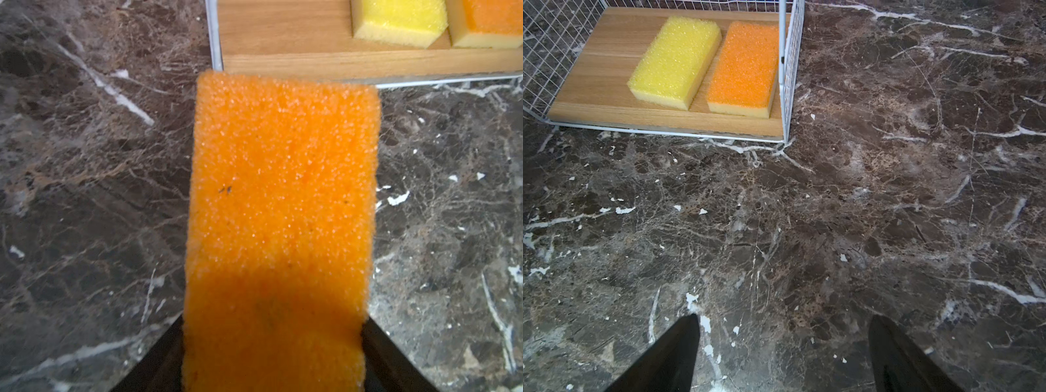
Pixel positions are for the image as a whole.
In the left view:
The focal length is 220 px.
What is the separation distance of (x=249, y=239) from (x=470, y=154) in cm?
23.1

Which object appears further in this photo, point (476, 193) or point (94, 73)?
point (476, 193)

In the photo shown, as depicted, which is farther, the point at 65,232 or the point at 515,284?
the point at 515,284

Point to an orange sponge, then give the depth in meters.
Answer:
(282, 204), 0.071 meters

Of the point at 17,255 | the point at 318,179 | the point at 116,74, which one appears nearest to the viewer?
the point at 318,179

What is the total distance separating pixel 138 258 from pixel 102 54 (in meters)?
0.141

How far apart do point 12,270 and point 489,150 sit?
373 mm

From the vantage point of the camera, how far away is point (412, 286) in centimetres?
16.8

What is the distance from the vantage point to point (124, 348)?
14.2 cm

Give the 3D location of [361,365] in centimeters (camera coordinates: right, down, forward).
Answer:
(3.3, 5.2, 7.2)

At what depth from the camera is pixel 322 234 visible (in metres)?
0.071

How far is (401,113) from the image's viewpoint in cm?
18.7

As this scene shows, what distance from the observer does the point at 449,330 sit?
0.547 ft

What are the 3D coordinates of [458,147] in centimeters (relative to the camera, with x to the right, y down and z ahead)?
(17.8, -4.1, 18.9)

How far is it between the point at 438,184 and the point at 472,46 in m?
0.123

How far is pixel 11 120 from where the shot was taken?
0.497 ft

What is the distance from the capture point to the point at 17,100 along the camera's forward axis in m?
0.154

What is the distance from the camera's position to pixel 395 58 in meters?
0.178
